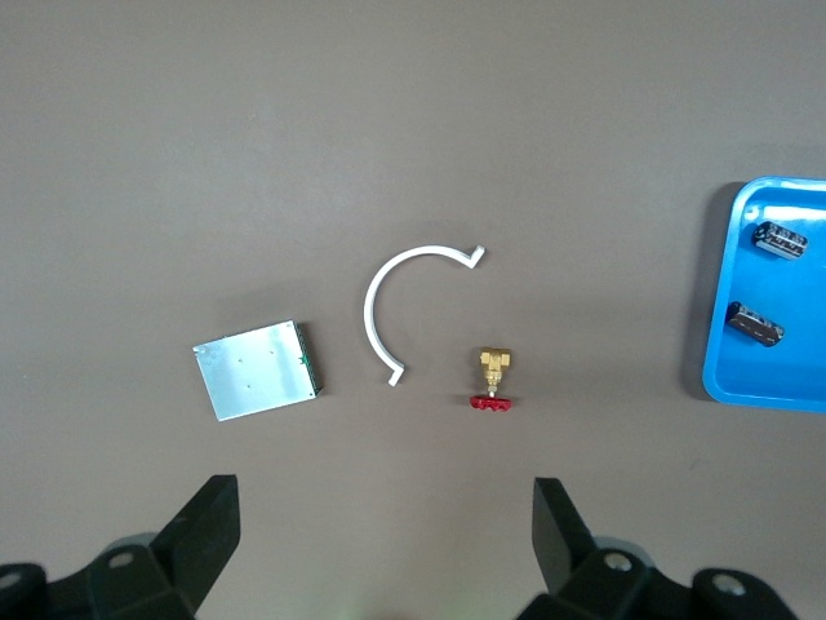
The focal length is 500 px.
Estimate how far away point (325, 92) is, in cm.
58.7
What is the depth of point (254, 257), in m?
0.62
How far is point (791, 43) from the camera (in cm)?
55.5
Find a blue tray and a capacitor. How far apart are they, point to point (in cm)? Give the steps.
Blue tray: at (781, 375), depth ≈ 61.1 cm
Capacitor: at (744, 319), depth ≈ 57.7 cm
Offset in the image plane ≈ 9.7 cm
Depth offset = 61.1 − 57.7 = 3.4 cm
Straight-line distance = √(offset in the image plane² + depth offset²) = √(9.7² + 3.4²) = 10.3 cm
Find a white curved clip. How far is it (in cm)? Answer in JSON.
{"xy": [440, 251], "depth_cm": 60.1}
